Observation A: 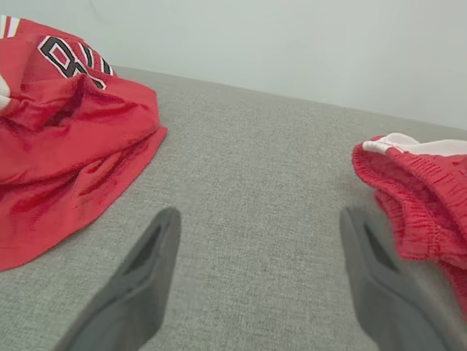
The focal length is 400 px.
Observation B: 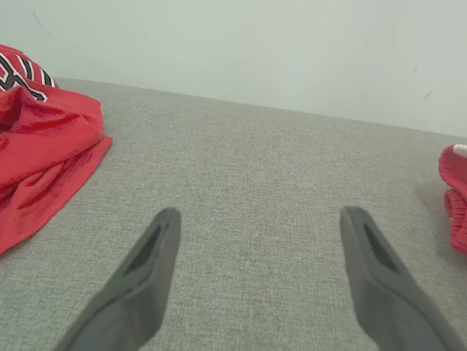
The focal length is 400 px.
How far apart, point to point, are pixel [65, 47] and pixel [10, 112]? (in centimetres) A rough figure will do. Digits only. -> 38
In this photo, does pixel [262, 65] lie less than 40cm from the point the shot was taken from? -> no
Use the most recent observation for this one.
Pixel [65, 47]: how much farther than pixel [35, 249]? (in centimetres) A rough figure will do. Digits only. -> 41
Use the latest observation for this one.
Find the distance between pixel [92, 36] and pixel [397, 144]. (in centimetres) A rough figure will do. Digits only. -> 48
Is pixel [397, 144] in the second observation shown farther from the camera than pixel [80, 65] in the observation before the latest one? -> yes
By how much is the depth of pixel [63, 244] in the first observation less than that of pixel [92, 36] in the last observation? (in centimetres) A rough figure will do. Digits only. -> 40
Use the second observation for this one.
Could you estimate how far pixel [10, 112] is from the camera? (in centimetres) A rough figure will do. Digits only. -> 30
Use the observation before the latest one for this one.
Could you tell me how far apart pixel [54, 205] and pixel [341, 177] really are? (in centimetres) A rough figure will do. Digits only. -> 20
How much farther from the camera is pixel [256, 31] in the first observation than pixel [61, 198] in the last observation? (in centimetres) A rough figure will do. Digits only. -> 34
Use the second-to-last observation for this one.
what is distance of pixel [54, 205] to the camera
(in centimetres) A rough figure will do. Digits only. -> 24
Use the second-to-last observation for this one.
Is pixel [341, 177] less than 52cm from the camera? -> yes
